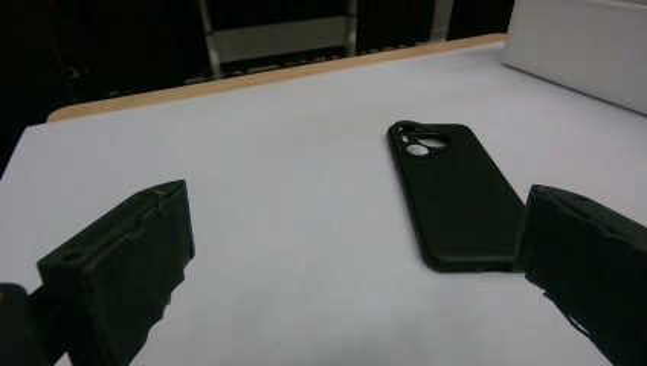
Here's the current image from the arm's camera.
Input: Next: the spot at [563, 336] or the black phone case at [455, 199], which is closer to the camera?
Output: the spot at [563, 336]
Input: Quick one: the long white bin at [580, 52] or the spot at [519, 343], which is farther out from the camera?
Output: the long white bin at [580, 52]
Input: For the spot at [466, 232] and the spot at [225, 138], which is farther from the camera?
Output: the spot at [225, 138]
